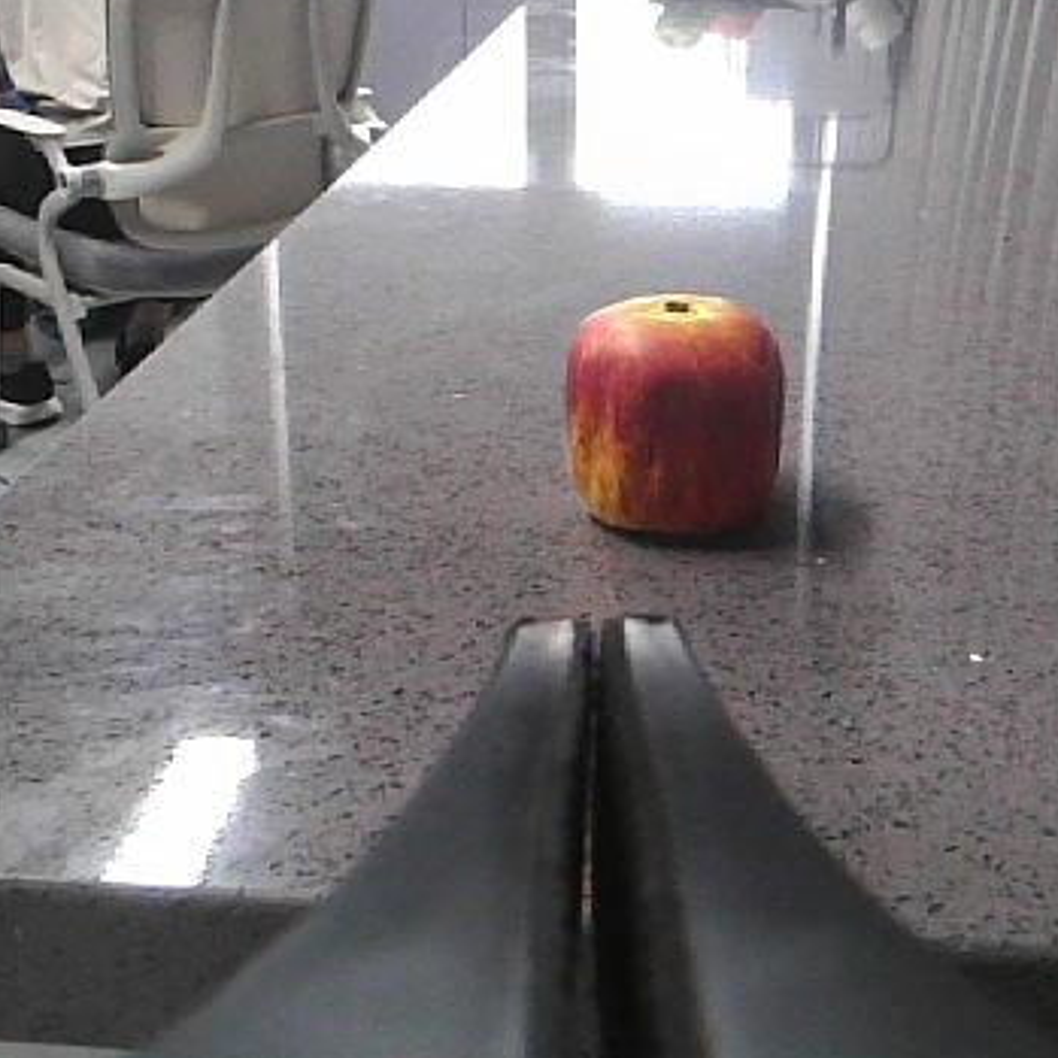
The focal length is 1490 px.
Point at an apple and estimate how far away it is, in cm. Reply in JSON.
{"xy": [677, 416], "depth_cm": 41.8}
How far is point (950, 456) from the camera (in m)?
0.50
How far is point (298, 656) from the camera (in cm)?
37.5
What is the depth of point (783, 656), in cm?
37.6
